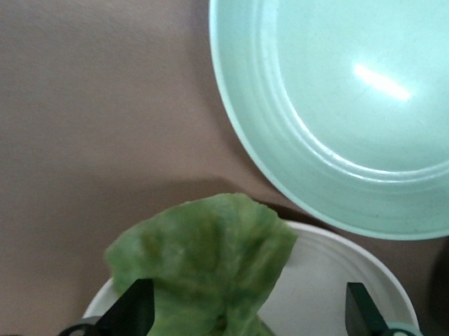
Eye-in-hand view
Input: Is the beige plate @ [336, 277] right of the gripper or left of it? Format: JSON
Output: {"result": "right"}
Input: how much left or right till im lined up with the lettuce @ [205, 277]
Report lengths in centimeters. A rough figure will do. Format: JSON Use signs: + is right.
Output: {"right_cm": -2}
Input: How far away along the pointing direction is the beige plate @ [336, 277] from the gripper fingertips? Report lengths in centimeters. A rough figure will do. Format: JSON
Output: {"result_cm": 3}
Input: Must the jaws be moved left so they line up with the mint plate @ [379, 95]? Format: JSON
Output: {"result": false}
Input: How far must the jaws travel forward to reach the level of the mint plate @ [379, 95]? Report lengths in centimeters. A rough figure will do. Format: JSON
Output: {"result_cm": 1}
